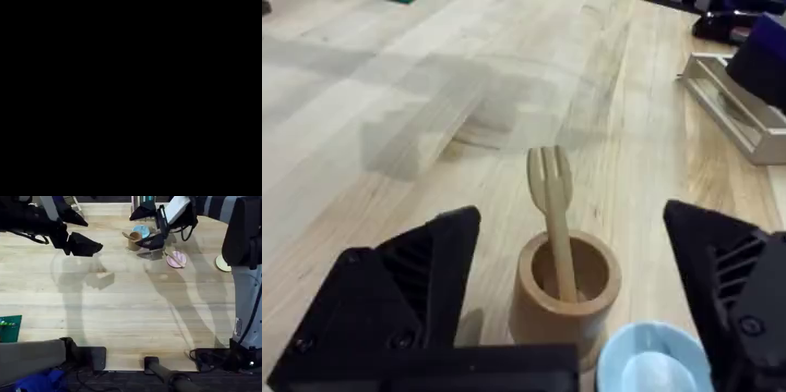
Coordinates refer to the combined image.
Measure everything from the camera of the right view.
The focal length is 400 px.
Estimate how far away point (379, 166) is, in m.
0.327
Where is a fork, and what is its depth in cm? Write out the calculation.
Location: (552, 219)
Edge pixels: (545, 146), (564, 299)
Size in pixels = sqrt((564 - 545)^2 + (299 - 146)^2) = 154 px
Real size ≈ 8.9 cm
Depth = focal length * real size / size in pixels = 400 * 8.9 / 154 = 23.1 cm
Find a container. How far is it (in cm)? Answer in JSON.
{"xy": [531, 315], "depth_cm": 20.8}
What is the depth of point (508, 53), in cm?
51.6
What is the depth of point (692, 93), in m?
0.527
